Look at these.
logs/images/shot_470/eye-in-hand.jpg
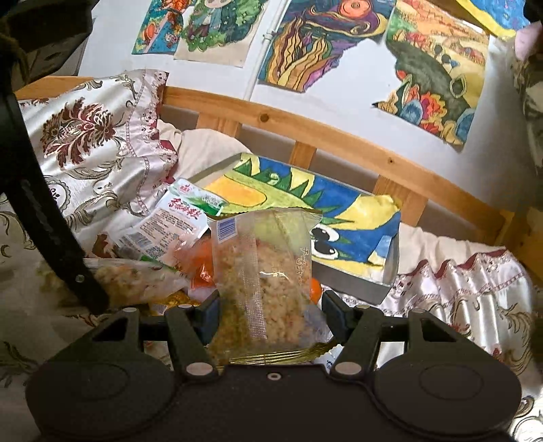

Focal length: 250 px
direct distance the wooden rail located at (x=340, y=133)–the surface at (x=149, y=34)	75.6 centimetres
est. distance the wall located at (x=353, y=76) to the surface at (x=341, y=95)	5.7 centimetres
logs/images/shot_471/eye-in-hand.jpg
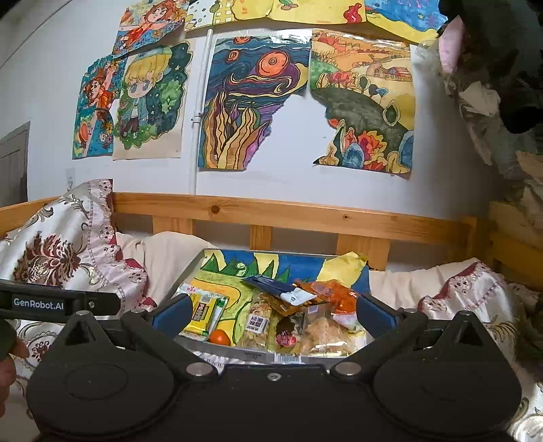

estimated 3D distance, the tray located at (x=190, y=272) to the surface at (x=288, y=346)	27.8 centimetres
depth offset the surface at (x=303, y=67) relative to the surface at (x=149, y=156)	-10.9 centimetres
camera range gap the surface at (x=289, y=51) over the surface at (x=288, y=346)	18.6 centimetres
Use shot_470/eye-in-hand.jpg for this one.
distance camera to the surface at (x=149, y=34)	58.8 centimetres
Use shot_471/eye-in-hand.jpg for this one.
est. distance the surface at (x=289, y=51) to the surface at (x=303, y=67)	5.9 centimetres
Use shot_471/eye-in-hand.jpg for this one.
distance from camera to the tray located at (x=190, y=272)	50.3 centimetres
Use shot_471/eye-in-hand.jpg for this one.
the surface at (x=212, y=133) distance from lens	57.6 centimetres
